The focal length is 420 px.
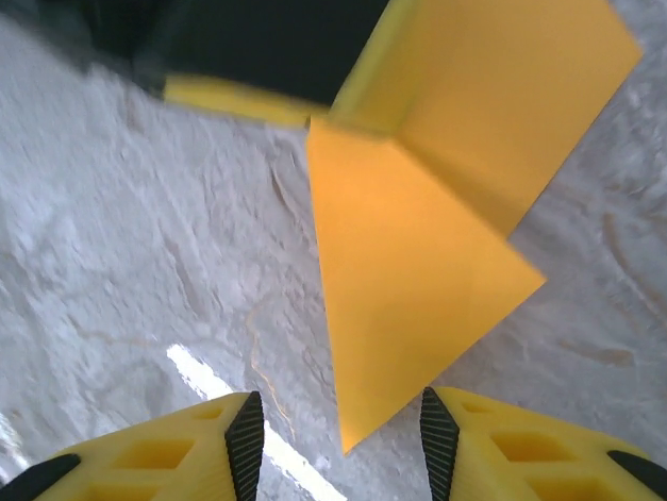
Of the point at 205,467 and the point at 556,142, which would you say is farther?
the point at 556,142

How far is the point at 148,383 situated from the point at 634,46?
24.3 cm

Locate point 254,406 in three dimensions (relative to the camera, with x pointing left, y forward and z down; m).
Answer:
(0.017, 0.088, 0.033)

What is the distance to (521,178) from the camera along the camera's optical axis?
15.9cm

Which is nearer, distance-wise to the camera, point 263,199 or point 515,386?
point 515,386

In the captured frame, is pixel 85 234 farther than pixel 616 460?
Yes

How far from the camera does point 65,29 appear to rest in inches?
2.69

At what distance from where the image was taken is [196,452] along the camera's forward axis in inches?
2.57

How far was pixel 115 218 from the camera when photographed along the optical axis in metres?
0.20

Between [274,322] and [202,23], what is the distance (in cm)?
12.3

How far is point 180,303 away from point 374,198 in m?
0.10

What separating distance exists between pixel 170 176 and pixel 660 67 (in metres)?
0.21

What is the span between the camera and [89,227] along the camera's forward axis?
207 mm

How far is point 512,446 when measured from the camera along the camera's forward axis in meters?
0.07

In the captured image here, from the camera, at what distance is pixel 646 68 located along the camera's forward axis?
0.16 meters

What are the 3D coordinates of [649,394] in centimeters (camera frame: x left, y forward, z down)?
(-10.5, 13.6, 4.8)

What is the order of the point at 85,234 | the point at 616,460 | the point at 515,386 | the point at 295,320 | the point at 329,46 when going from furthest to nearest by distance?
the point at 85,234
the point at 295,320
the point at 515,386
the point at 329,46
the point at 616,460

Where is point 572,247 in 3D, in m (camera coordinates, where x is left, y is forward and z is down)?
(-0.088, 0.151, -0.001)

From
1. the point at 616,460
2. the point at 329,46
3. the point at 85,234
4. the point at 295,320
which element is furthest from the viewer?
the point at 85,234

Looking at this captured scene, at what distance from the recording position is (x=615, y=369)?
14.0 centimetres

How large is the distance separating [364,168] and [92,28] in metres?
0.12

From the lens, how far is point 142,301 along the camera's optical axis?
191 mm
